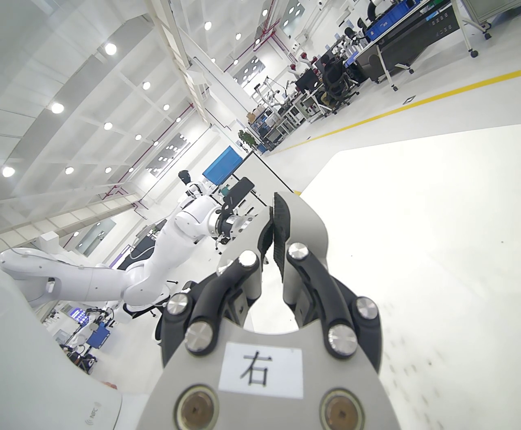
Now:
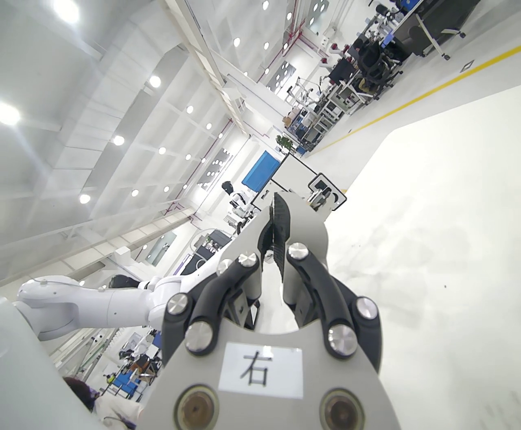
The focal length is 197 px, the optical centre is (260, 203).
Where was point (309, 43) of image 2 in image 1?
[281, 44]
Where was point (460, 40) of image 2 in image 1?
[408, 75]
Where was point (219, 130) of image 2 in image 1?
[177, 113]
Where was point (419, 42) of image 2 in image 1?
[375, 69]
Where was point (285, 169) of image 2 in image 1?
[247, 166]
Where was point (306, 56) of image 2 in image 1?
[276, 56]
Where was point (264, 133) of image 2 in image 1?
[226, 125]
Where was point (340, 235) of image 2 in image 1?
hidden
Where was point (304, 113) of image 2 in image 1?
[269, 113]
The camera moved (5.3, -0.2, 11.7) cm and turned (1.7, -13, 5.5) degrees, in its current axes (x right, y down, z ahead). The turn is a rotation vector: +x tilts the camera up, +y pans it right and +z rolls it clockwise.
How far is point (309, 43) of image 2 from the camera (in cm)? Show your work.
In image 1: (281, 44)
Lens distortion: small
Corrected for the turn = (281, 44) rotated by (-1.7, 13, -5.5) degrees = (311, 44)
Parallax in x = 311 − 309 = 2 px, too small to triangulate
Depth ≈ 538.1 cm
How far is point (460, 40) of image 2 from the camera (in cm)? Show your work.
In image 1: (408, 75)
Lens distortion: too large to triangulate
Depth ≈ 208.8 cm
